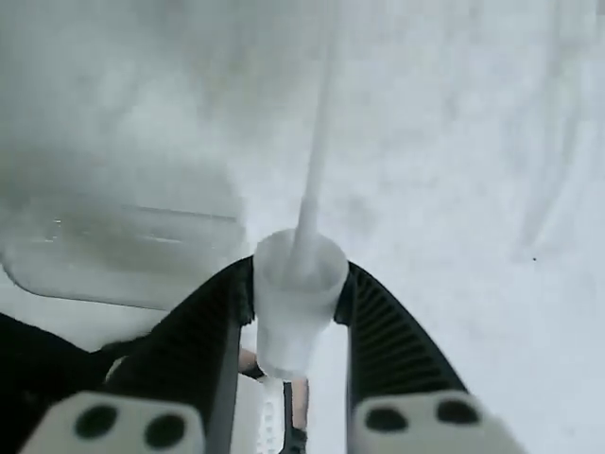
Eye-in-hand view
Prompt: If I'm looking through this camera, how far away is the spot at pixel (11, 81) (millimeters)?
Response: About 163 mm.

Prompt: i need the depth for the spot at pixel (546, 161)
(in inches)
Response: Approximately 6.5 in.

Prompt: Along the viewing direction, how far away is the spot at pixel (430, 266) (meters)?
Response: Maybe 0.193 m.

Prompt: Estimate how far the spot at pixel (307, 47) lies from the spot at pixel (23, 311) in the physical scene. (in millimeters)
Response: It comes to 209 mm.

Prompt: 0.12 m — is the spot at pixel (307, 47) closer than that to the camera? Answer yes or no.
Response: No.

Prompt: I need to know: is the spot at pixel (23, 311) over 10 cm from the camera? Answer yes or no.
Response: Yes.

